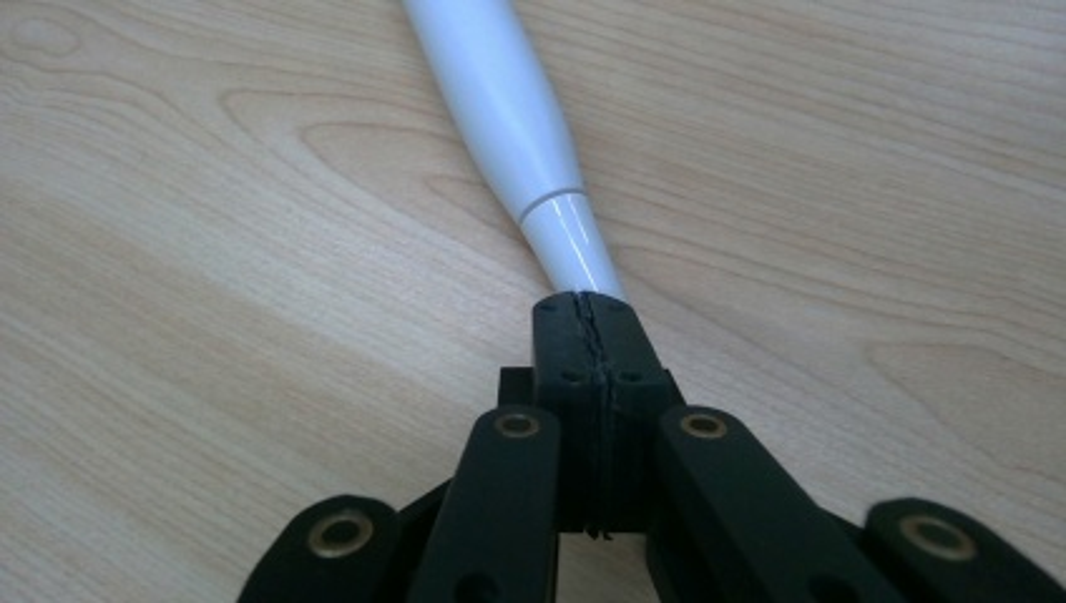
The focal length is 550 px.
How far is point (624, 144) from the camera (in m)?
0.137
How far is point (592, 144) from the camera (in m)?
0.138
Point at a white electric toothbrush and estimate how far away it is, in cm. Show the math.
Position in the image: (501, 101)
Edge pixels: (478, 165), (565, 126)
Apparent size = √((565 − 478)² + (165 − 126)²) = 95 px
Actual size ≈ 2.2 cm
Depth = focal length × actual size ÷ apparent size = 550 × 2.2 ÷ 95 = 12.7 cm
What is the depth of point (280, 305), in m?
0.132
